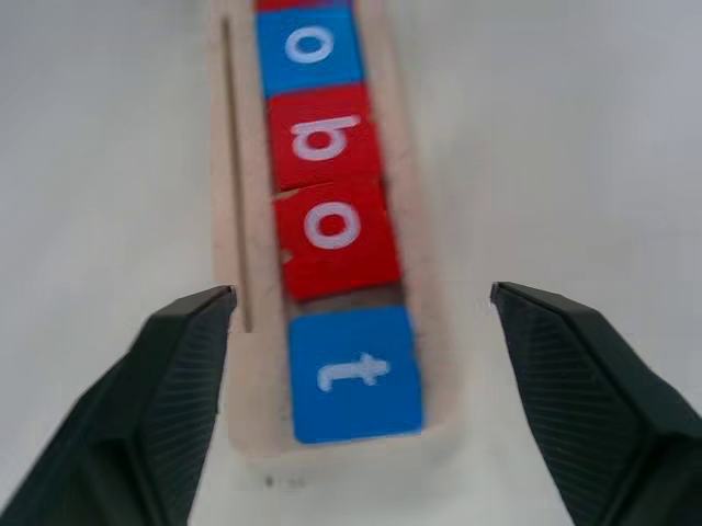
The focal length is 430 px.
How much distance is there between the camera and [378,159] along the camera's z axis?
0.401 ft

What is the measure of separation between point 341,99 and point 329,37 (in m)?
0.023

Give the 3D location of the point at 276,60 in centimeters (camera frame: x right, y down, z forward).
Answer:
(-2.1, -6.2, 13.3)

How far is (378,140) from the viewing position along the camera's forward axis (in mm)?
129

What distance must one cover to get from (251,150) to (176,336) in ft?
0.244

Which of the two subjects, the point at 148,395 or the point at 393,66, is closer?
the point at 148,395

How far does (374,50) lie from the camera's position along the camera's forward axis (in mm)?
136

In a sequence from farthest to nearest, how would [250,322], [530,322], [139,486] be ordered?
[250,322], [530,322], [139,486]

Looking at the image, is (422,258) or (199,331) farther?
(422,258)

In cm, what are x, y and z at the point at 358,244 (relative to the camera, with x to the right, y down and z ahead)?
(0.3, -0.5, 11.5)

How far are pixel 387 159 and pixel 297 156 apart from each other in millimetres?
26

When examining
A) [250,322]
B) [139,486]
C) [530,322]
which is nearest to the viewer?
[139,486]

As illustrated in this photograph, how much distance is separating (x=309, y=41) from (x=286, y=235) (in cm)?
6.4

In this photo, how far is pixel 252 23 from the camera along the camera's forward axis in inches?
5.45

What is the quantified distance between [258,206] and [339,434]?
65mm

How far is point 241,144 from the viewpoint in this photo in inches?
5.03

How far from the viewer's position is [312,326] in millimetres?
108

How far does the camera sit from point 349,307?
0.371 ft

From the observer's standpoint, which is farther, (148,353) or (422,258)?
(422,258)

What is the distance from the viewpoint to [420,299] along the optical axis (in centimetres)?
11.6

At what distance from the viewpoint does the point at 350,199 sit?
0.118 metres

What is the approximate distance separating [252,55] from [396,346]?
100mm

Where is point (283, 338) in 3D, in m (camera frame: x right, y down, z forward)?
(-0.016, 0.020, 0.113)
